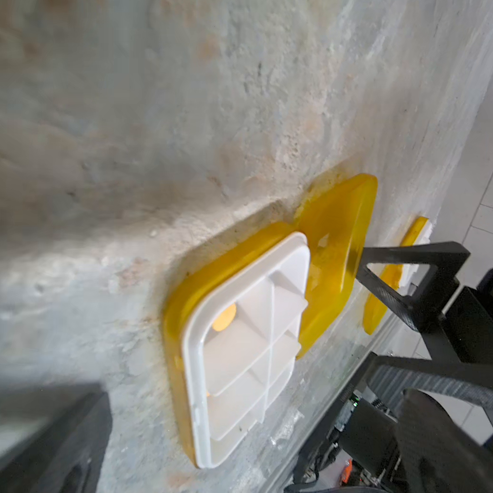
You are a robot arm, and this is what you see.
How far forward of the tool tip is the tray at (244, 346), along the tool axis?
2.6 centimeters along the approach axis.

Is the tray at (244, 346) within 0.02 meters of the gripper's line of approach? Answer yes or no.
yes

